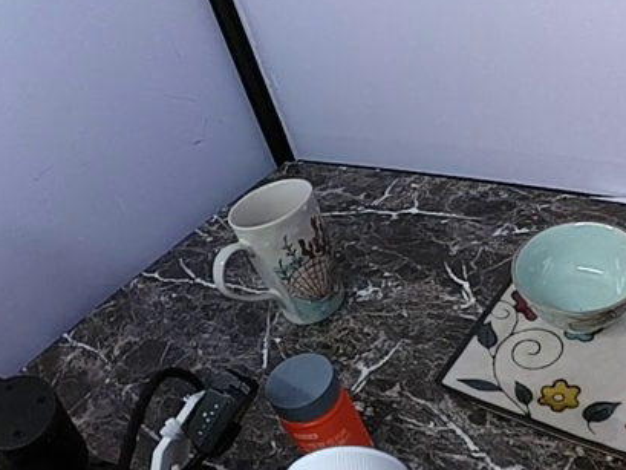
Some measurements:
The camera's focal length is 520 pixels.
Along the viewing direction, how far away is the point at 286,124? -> The point at 286,124 sits about 38.7 inches away.
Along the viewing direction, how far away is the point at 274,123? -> The point at 274,123 sits about 39.1 inches away.
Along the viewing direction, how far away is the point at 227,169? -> The point at 227,169 sits about 38.2 inches away.
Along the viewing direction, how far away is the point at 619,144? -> The point at 619,144 sits about 21.4 inches away.
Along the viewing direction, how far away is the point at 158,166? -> The point at 158,166 sits about 34.2 inches away.
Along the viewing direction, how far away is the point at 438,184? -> The point at 438,184 sits about 28.6 inches away.
